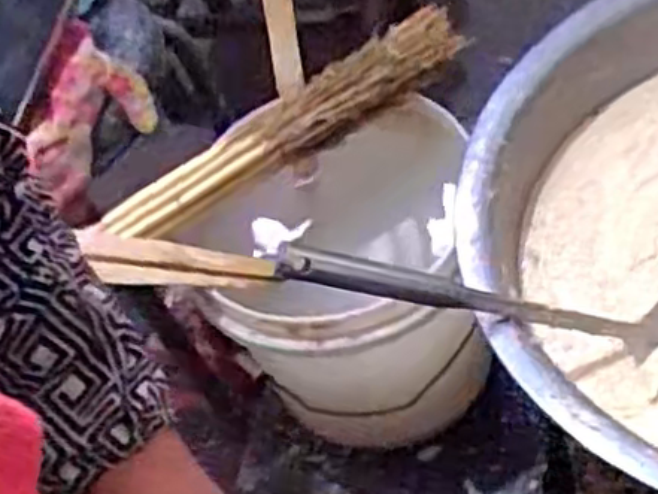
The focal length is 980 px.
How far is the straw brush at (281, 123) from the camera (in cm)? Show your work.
Opposite edges: (118, 236), (452, 22)
Actual size parallel to the image plane ≈ 32.2 cm
Size in the image = √((452 - 118)² + (236 - 22)²) = 397 px
Distance from the camera = focal length · actual size / size in the image = 980 · 32.2 / 397 = 79.5 cm
